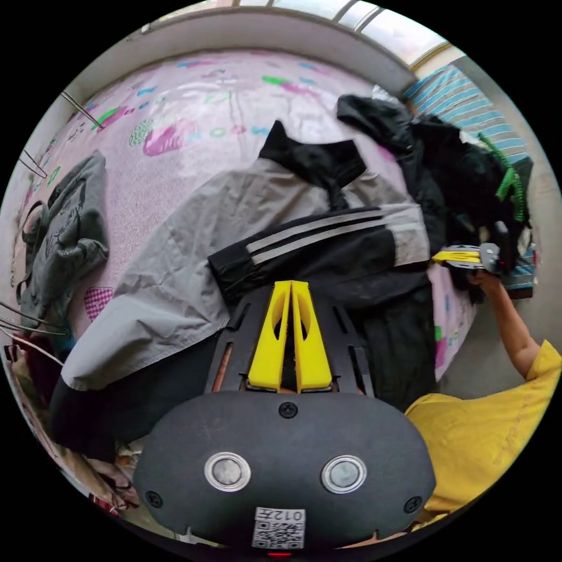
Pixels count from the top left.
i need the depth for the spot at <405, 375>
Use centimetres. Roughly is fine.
Its depth is about 30 cm.
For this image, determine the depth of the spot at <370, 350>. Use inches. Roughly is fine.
Approximately 11 in.
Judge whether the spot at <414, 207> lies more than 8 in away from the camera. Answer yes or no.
Yes
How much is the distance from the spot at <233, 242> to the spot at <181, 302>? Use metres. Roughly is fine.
Just about 0.11 m.
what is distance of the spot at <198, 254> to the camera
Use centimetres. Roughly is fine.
It's roughly 21 cm from the lens.
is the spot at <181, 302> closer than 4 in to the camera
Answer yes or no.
No
